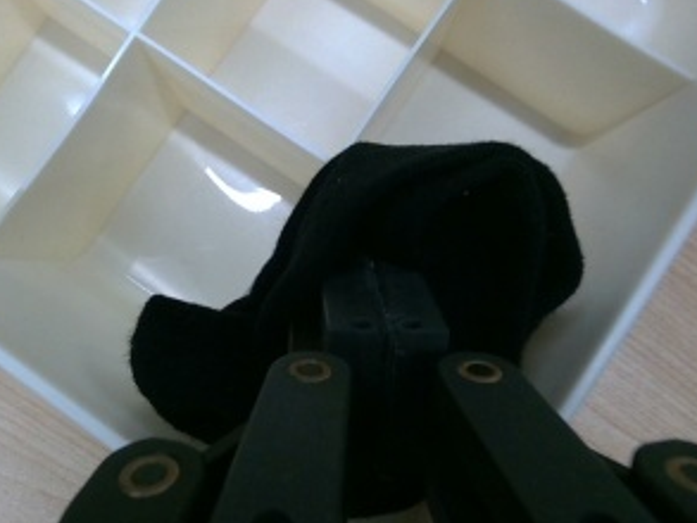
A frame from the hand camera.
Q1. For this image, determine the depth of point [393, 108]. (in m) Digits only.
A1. 0.151

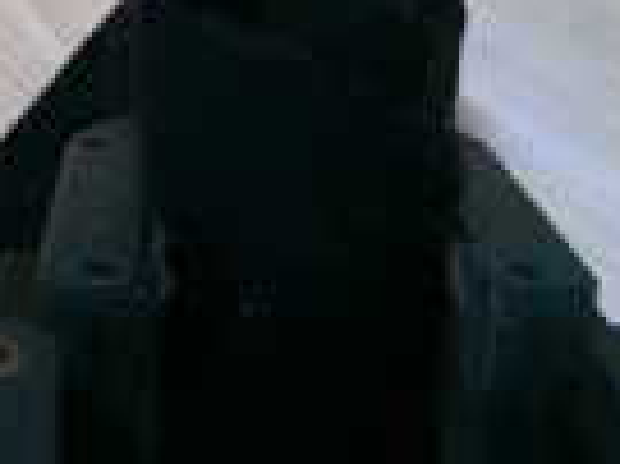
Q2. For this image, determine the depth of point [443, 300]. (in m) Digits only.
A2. 0.087

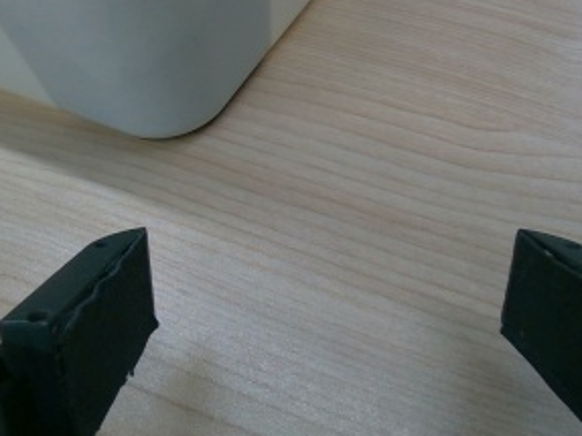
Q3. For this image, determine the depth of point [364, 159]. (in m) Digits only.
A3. 0.150

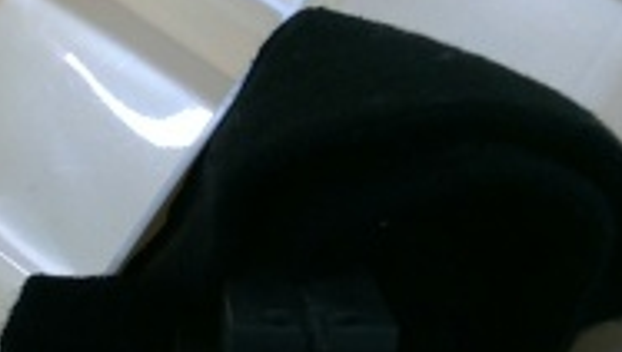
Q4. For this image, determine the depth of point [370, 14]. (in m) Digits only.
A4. 0.150

